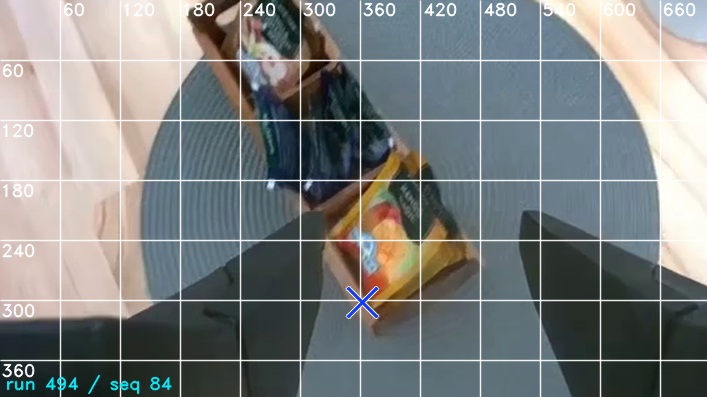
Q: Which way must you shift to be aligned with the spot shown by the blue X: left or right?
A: left
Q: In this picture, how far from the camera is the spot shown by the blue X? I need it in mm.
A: 252 millimeters
